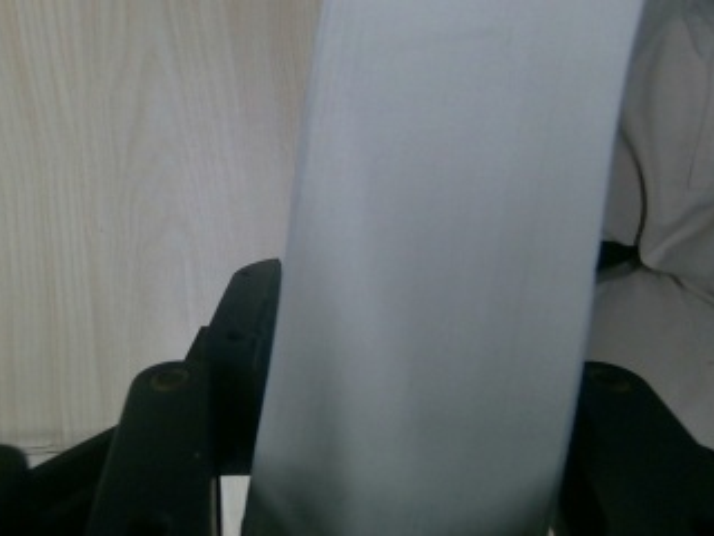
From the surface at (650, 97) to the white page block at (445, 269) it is 38.7 cm.
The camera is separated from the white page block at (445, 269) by 6.4 cm.
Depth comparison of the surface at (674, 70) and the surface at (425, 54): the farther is the surface at (674, 70).
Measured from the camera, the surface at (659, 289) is 36.1 cm away.
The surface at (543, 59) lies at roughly 6.3 cm from the camera.
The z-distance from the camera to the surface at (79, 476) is 6.3 cm.
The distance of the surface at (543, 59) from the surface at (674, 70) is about 38.5 cm.
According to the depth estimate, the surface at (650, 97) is 37.0 cm from the camera.
